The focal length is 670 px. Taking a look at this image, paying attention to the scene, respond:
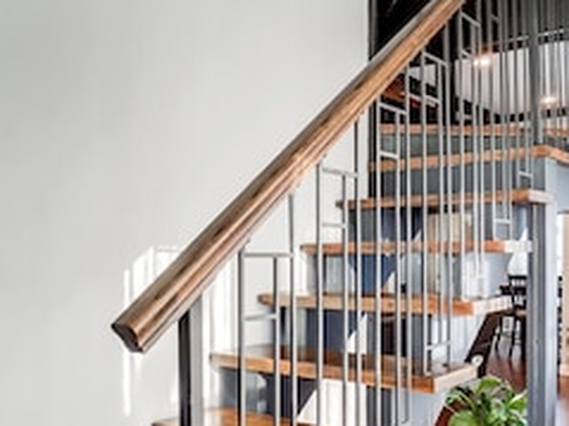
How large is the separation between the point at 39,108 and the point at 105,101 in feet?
0.77

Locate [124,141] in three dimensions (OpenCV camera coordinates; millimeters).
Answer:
(-496, -214, 2086)

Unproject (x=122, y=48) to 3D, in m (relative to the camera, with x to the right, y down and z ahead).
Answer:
(-0.50, -0.50, 2.10)

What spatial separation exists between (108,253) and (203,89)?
71 cm

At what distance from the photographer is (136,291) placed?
2.09m

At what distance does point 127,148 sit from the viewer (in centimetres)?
209

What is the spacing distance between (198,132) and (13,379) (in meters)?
1.04

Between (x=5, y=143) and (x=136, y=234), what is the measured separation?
50cm

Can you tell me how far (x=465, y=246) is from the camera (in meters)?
2.31

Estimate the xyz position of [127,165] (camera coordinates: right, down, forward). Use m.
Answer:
(-0.49, -0.14, 2.09)

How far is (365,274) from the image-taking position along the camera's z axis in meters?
2.64

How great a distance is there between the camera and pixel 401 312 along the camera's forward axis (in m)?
1.94

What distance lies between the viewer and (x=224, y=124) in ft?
8.10

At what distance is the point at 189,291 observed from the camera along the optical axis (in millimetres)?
1132

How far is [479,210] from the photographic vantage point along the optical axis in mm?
2445

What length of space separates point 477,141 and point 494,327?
369cm

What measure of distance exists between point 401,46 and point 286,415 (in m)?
1.19

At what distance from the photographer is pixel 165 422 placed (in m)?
2.14
